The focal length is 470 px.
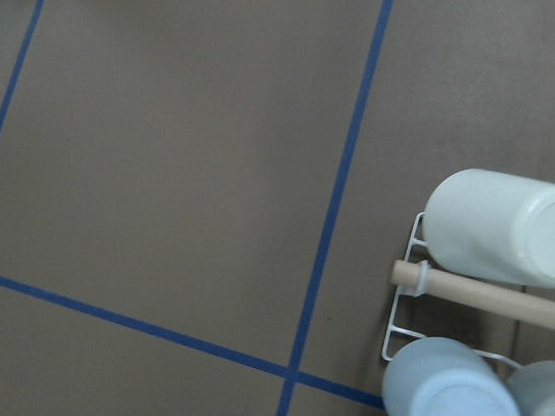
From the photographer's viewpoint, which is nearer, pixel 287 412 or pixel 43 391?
pixel 287 412

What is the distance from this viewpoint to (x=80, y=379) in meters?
0.463

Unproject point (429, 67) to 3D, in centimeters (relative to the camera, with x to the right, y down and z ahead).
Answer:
(14.4, -13.3, 45.3)

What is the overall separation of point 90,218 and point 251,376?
0.235m

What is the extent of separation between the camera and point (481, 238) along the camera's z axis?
27.7cm

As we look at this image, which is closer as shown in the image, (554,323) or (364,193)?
(554,323)

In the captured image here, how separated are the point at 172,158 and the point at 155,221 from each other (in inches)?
2.63

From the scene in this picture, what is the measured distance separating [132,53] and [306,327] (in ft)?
1.143

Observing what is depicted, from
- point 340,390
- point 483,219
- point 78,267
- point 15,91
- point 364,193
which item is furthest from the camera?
point 15,91

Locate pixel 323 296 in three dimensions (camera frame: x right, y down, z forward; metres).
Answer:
(0.042, 0.081, 0.432)

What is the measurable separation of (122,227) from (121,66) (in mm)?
180

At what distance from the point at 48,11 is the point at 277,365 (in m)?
0.480

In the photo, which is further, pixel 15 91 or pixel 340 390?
pixel 15 91

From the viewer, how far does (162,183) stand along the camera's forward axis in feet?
1.593

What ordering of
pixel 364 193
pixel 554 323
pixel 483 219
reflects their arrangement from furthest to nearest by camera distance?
pixel 364 193, pixel 483 219, pixel 554 323

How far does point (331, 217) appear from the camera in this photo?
44.4 cm

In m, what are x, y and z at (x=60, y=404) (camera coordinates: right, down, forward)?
(-0.216, 0.196, 0.463)

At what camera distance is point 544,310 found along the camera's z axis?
0.239 meters

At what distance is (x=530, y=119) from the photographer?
425 millimetres

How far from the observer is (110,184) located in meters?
0.497

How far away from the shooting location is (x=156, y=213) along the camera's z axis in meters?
0.480

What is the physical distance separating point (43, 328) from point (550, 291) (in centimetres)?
48.0

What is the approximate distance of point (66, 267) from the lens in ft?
1.606
